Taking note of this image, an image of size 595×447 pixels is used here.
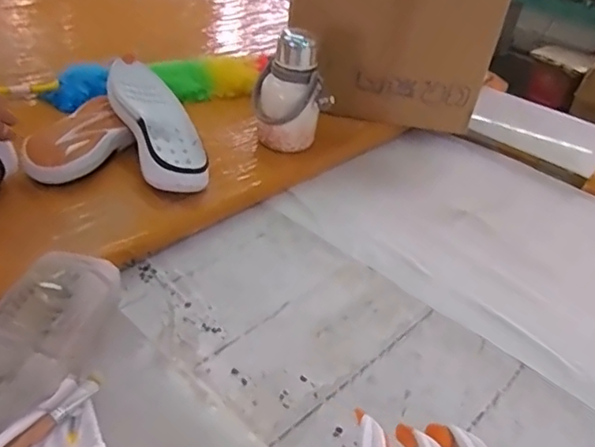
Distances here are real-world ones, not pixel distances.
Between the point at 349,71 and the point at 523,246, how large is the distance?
1.454 feet

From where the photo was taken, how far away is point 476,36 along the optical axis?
101.9cm

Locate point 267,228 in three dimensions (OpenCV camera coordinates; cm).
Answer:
(-4.5, 0.8, 85.1)

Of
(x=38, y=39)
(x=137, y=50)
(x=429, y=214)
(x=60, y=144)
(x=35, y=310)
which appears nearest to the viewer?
(x=35, y=310)

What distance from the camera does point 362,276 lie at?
793 millimetres

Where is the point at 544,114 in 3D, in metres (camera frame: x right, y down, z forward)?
(0.530, -0.235, 1.232)

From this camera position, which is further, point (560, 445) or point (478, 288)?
point (478, 288)

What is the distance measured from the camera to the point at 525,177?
1.087 m

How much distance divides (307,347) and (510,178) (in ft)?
1.996

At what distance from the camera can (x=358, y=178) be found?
0.993 meters

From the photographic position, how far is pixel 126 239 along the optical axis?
73.3 centimetres

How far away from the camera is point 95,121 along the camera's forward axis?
882 mm

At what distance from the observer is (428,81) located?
1070mm

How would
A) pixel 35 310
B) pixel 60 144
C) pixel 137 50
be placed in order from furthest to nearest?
1. pixel 137 50
2. pixel 60 144
3. pixel 35 310

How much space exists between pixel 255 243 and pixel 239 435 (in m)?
0.337

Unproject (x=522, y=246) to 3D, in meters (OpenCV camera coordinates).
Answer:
(0.358, 0.037, 0.913)

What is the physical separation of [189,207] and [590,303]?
0.590m

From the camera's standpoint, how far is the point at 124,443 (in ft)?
1.657

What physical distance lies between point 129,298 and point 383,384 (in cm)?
32.1

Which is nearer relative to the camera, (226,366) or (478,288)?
(226,366)

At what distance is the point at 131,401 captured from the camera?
1.761 feet

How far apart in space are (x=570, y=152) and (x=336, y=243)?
573 millimetres

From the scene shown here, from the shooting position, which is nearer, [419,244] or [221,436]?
[221,436]
